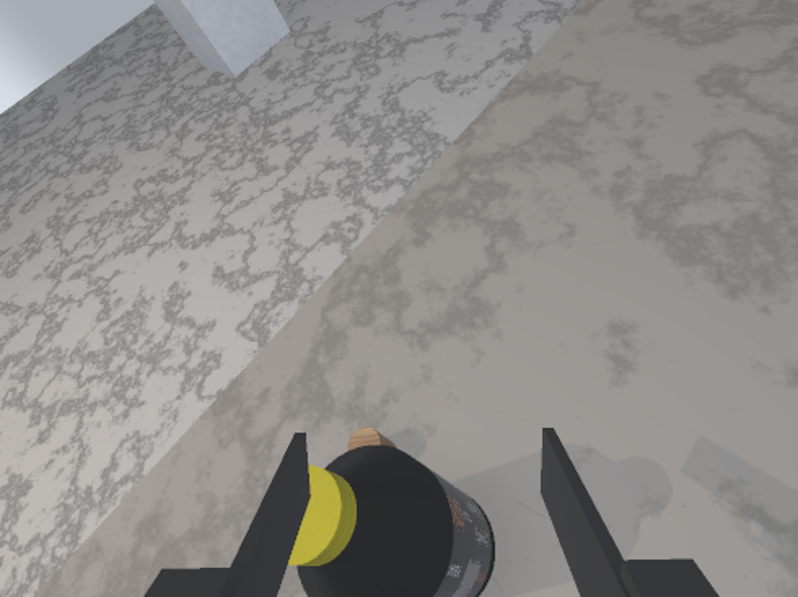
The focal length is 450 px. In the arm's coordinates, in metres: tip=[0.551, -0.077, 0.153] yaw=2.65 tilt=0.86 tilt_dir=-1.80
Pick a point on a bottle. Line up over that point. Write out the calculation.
Bottle: at (390, 540)
Where the gripper would land if lowered straight down: (513, 524)
Error right in the picture ≈ -0.030 m
Error up in the picture ≈ -0.017 m
Picture right, in the arm's axes = (cos(yaw), sin(yaw)) = (cos(2.65), sin(2.65)) = (-0.882, 0.472)
Picture up, in the arm's axes = (-sin(yaw), cos(yaw)) = (-0.472, -0.882)
Move = error right * picture right + error up * picture up = -0.030 * (-0.882, 0.472) + (-0.017) * (-0.472, -0.882) = (0.034, 0.001) m
Goal = tip + move = (0.551, -0.077) + (0.034, 0.001) = (0.585, -0.076) m
Distance to move = sqrt(0.034^2 + 0.001^2) = 0.034 m
Lined up before moving (within 0.02 m)? 0.034 >= 0.02, so no
